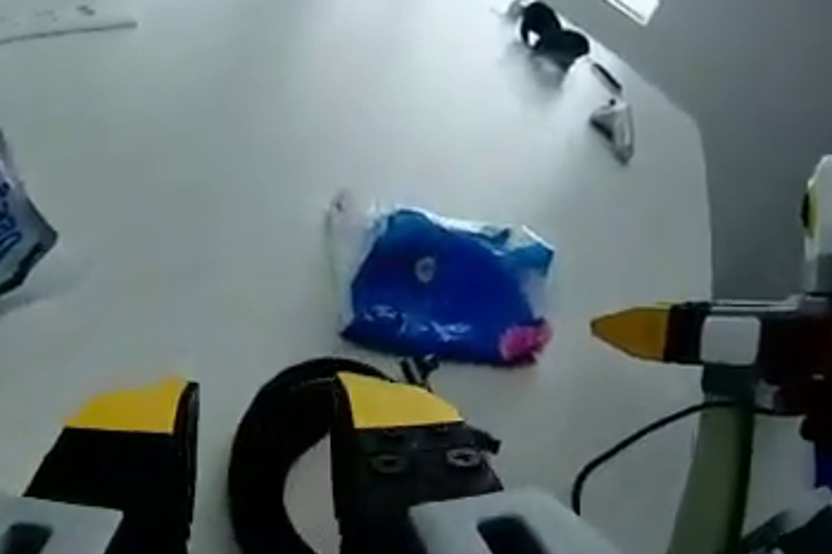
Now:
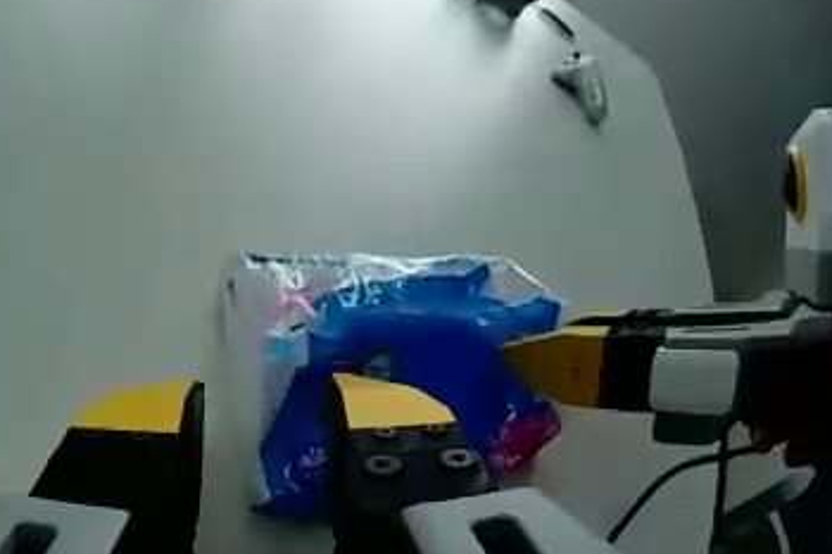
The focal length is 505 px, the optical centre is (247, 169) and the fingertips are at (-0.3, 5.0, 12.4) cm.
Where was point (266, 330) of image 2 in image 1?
[362, 224]
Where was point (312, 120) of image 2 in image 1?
[393, 126]
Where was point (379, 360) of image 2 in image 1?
[427, 260]
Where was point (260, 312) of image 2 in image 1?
[357, 217]
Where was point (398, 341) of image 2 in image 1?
[440, 250]
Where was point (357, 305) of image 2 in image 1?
[419, 217]
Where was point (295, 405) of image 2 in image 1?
[373, 268]
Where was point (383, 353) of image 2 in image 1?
[430, 255]
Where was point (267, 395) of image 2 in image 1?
[357, 257]
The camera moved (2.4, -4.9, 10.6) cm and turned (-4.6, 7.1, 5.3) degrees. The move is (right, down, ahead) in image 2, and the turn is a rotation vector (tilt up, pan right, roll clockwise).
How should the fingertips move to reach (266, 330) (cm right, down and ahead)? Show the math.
Match in image 1: (362, 224)
Lens distortion: small
Without the rotation = (362, 224) rotated by (4.6, -7.1, -5.3) degrees = (300, 175)
Shift in y = 175 - 330 = -155 px
Pixels from centre = 175 - 169 = 6 px
Depth = (focal length * move down - pixels from centre * move ahead) / shift = (505 * (-4.9) - 6 * 10.6) / (-155) = (-2474.5 - 63.6) / (-155) = -2538.1 / (-155) = 16.4 cm
Right of the camera: about 0.6 cm
Down from the camera: about 5.4 cm
Offset = (right, down, depth) - fingertips = (0.6, 5.4, 16.4) - (-0.3, 5.0, 12.4) = (0.9, 0.4, 4.0) cm
Between the fingers? no
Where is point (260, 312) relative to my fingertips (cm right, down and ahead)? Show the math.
Match in image 1: (357, 217)
Lens distortion: small
Without the rotation = (357, 217) rotated by (4.6, -7.1, -5.3) degrees = (295, 169)
Shift in y = 169 - 312 = -143 px
Pixels from centre = 169 - 169 = 0 px
Depth = (focal length * move down - pixels from centre * move ahead) / shift = (505 * (-4.9) - 0 * 10.6) / (-143) = (-2474.5 - 0) / (-143) = -2474.5 / (-143) = 17.3 cm
Right of the camera = (x - centre x) * depth / focal length = (260 - 247) * 17.3 / 505 = 0.4 cm
Down from the camera = (y - centre y) * depth / focal length = (312 - 169) * 17.3 / 505 = 4.9 cm
Offset = (right, down, depth) - fingertips = (0.4, 4.9, 17.3) - (-0.3, 5.0, 12.4) = (0.7, -0.1, 4.9) cm
Between the fingers? no
